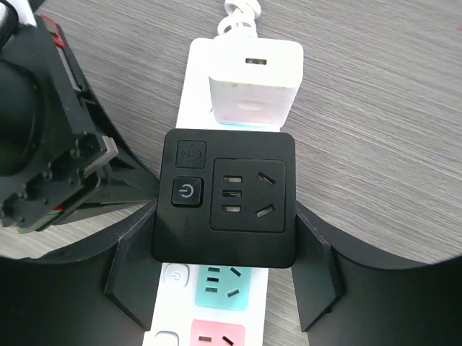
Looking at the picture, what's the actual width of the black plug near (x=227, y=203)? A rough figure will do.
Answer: 6 cm
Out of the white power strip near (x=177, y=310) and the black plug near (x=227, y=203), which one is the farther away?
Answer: The white power strip
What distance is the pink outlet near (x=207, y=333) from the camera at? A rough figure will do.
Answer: 16 cm
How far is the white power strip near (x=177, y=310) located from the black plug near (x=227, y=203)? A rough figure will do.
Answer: 9 cm
